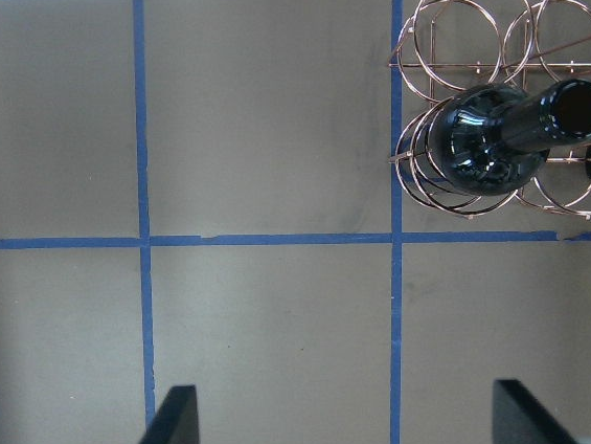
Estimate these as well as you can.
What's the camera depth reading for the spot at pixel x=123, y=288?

48.1cm

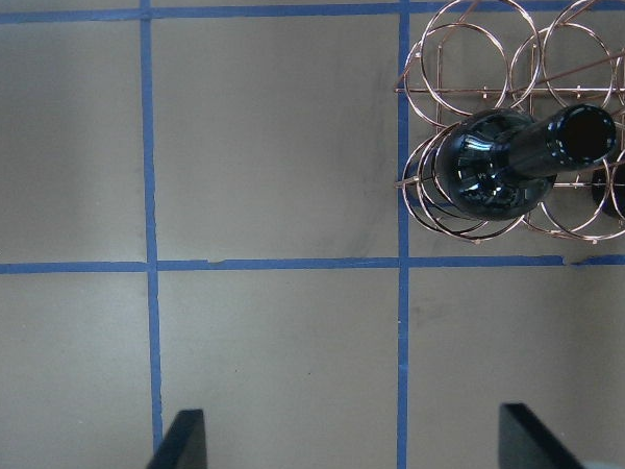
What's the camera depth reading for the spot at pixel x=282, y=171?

46.1cm

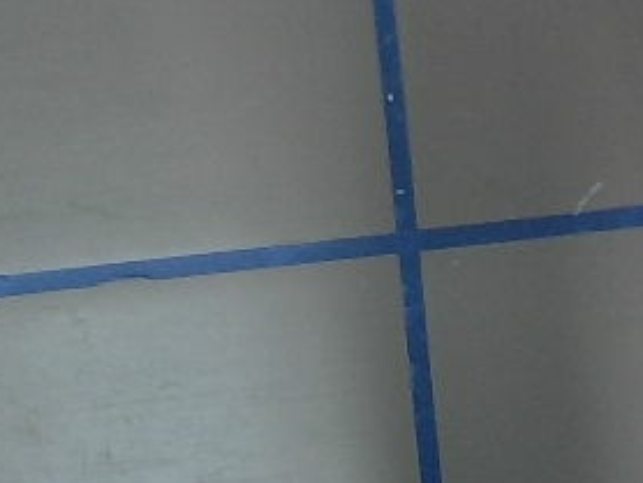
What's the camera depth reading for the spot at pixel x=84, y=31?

48.9cm

